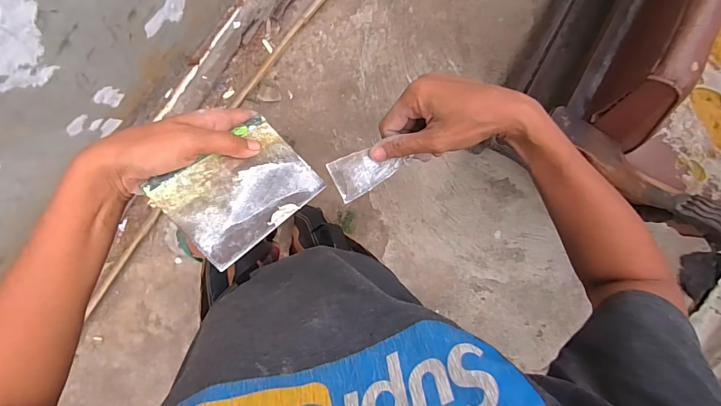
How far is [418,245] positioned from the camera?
4.705ft

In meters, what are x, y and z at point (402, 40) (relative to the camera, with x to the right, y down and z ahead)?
(0.155, -0.593, 1.417)

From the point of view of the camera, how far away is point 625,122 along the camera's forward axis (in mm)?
885

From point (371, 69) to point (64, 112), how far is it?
91.8 centimetres

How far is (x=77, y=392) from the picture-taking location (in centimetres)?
130.9

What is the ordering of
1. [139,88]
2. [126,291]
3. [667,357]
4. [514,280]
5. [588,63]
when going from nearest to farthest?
[667,357], [588,63], [139,88], [126,291], [514,280]

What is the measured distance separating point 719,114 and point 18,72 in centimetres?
174.8

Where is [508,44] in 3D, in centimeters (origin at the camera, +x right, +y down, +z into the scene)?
(56.5, -60.1, 146.1)

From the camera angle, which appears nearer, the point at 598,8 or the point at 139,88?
the point at 139,88

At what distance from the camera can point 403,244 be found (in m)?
1.426

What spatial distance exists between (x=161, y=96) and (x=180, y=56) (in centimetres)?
14.0

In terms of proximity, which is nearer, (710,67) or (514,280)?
(710,67)

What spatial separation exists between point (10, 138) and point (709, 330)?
92.58 inches

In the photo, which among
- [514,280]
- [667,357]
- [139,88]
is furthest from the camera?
[514,280]

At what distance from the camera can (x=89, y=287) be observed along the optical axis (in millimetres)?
314

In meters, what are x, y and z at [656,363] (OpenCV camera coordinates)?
(0.192, 0.105, 0.244)

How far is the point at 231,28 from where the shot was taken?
1250 mm

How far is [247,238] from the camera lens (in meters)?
0.304

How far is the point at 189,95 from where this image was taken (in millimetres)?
1234

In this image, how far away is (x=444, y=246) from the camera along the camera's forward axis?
56.88 inches

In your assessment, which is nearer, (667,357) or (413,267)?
(667,357)

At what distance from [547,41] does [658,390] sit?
1.263 m

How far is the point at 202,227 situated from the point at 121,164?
0.071 metres
